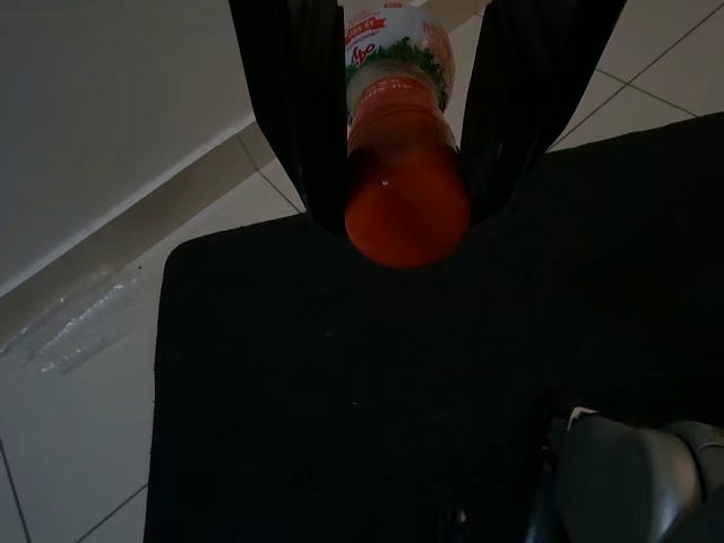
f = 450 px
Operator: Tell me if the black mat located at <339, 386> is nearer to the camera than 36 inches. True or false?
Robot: true
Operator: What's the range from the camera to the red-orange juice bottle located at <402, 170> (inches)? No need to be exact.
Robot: 3
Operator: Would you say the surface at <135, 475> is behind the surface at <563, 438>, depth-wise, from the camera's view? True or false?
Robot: true
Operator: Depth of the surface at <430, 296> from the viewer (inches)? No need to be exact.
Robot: 25
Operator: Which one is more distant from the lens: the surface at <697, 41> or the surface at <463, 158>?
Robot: surface at <697, 41>
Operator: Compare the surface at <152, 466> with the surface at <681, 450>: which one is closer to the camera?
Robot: surface at <681, 450>
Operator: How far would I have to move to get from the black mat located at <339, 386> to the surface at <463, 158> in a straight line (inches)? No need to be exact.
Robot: 21
